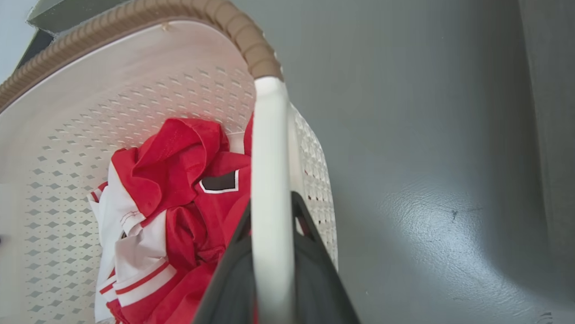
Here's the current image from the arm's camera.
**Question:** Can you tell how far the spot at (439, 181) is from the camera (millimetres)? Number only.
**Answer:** 226

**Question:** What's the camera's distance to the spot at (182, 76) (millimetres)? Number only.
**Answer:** 190

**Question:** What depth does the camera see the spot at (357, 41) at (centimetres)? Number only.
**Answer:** 26.2

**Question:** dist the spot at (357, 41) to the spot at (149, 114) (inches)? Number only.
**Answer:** 7.7

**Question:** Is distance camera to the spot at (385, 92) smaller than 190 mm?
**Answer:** No

